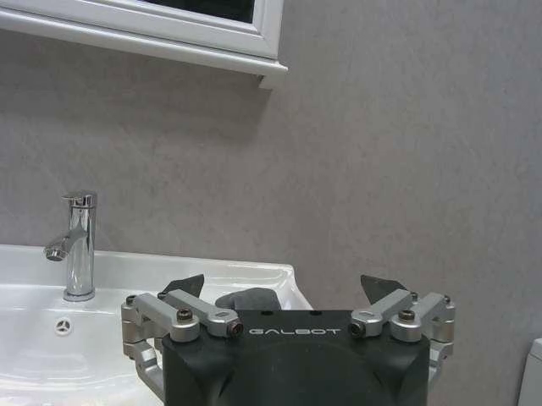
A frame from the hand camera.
The chrome tap near (79, 245) lies at roughly 562 mm from the camera.
The actual distance between point (326, 15) and the dark towel near (247, 298) is close to 591 mm.
The distance between the lens and point (386, 96) is 734 mm.
The photo places the dark towel near (247, 298) at a depth of 549 mm.
Between point (425, 289) and point (190, 44), the nearer to the camera turns out to be point (190, 44).
Between point (192, 59) and point (326, 15), the one lying at greater depth is point (326, 15).
From the lens, point (469, 27) is about 752 mm away.
Measured in 3D, the distance from point (386, 96) to the chrome tap near (79, 245) is 686 mm.
